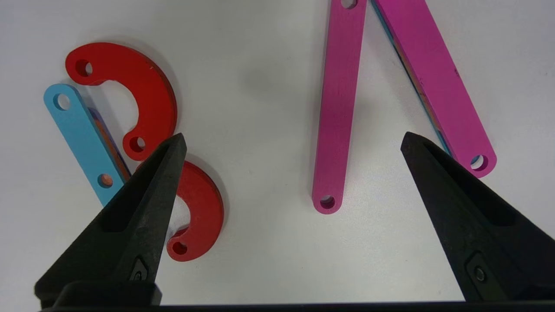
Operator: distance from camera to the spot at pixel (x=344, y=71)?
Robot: about 153 mm
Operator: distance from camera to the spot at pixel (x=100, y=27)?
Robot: about 158 mm
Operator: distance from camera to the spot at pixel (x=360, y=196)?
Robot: about 176 mm
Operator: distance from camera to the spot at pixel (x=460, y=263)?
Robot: about 85 mm
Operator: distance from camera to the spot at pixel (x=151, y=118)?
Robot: about 163 mm
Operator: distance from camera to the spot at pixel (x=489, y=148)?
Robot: about 154 mm
